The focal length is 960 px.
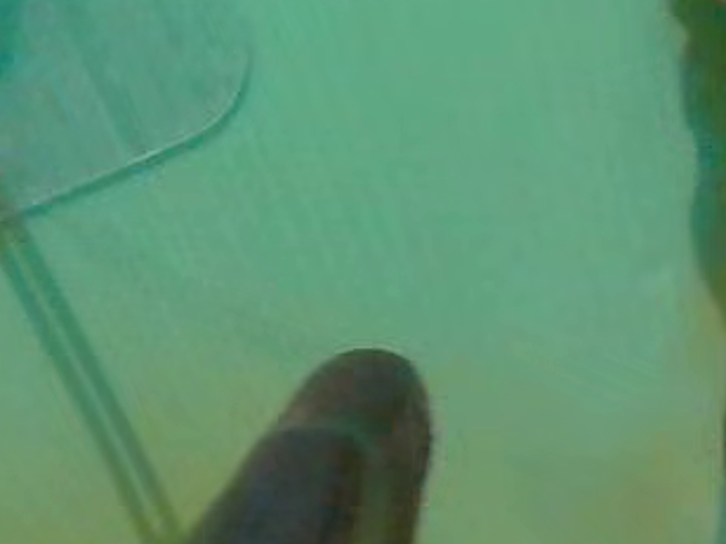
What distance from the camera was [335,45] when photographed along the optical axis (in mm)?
111

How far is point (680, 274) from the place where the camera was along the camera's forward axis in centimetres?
13.6

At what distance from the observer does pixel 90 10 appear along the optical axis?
0.335 ft

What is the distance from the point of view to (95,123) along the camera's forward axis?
0.105m

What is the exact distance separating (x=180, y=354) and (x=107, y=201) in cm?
2.0

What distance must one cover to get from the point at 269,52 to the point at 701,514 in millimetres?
99

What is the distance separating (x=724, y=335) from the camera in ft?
0.462

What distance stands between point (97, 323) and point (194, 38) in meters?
0.033

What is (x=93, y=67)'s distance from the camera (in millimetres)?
103

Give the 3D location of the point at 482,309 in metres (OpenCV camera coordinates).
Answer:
(0.016, 0.005, 0.127)

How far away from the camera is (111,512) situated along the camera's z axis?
0.117m

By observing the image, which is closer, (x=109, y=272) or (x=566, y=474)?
(x=109, y=272)

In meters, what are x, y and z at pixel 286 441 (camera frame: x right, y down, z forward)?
(-0.006, 0.015, 0.083)

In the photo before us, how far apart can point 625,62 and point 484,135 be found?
0.022 m

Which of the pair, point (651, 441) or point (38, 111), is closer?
point (38, 111)

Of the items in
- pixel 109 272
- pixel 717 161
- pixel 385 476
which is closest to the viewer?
pixel 385 476

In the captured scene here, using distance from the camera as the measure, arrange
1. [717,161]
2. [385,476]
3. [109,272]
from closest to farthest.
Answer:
[385,476] < [109,272] < [717,161]

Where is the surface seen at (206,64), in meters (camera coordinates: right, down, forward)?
(-0.016, -0.022, 0.107)

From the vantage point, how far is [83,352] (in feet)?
0.363

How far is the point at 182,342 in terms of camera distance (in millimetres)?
115

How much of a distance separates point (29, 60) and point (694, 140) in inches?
3.25

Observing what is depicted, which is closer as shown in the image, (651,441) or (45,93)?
(45,93)
